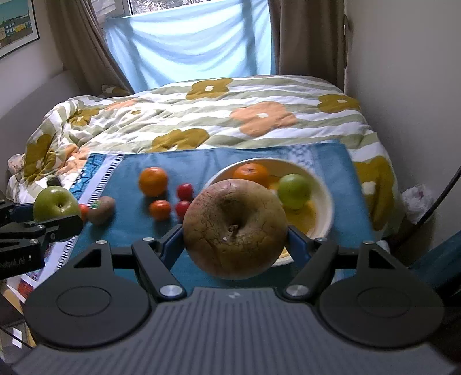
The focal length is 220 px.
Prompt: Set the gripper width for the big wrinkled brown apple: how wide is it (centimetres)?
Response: 5.9

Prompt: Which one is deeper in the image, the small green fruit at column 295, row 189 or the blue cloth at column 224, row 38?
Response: blue cloth

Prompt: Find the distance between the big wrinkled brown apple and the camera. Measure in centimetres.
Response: 11.6

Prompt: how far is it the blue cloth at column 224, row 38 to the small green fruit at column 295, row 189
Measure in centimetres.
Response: 147.7

